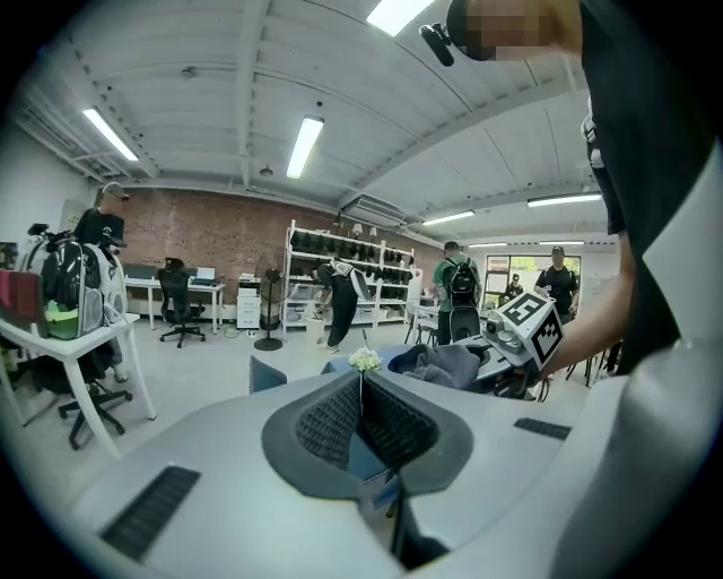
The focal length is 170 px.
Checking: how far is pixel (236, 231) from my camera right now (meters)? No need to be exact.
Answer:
Pixel (236, 231) sits about 2.90 m away.
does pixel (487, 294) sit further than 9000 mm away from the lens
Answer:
No.
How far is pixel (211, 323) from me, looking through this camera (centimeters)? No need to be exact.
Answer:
Around 265 cm.
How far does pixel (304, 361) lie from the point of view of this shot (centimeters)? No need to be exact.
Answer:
About 210 cm.
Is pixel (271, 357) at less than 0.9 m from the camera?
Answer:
No.
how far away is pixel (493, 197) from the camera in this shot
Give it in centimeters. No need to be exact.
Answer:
267 cm or so.
